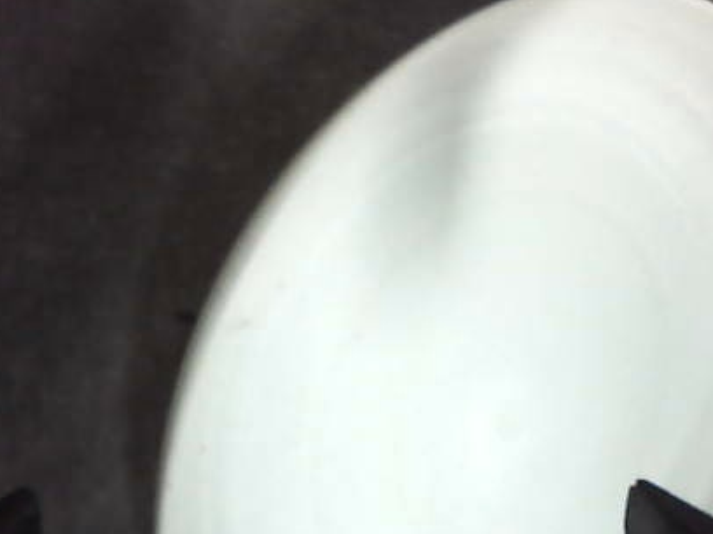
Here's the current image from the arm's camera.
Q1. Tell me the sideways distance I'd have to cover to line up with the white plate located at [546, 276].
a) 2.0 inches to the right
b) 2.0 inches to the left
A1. a

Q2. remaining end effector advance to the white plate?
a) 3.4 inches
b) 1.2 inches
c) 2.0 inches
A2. a

